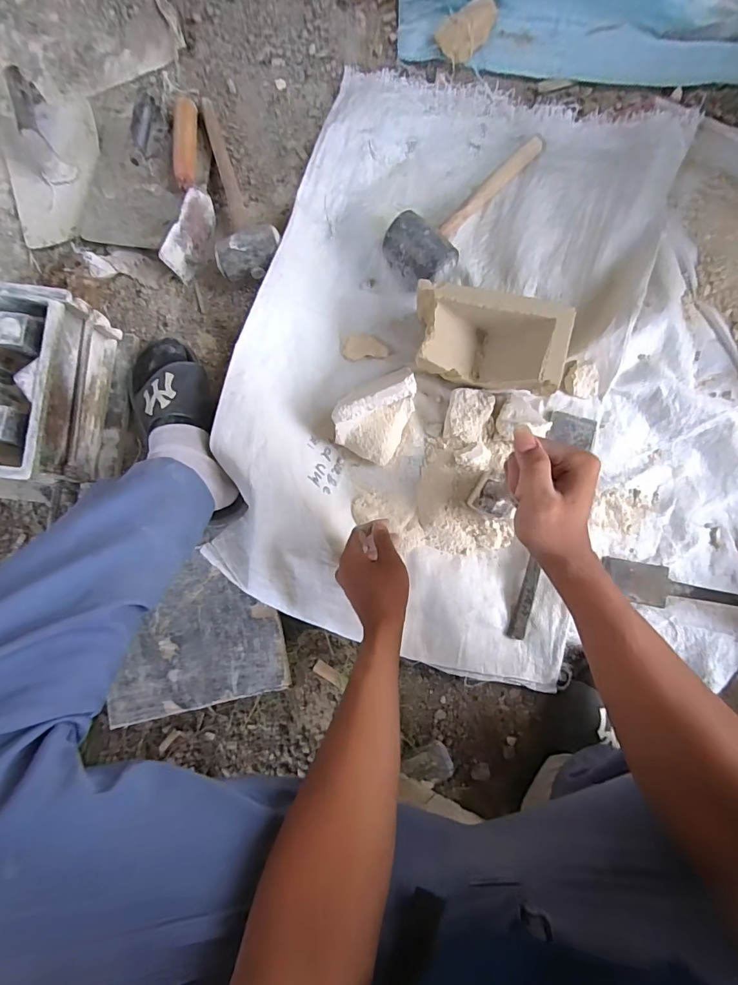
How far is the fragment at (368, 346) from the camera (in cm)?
65.3
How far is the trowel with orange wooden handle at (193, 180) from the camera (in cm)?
64.1
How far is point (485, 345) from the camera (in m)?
0.552
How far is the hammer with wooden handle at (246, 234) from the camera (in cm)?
64.2
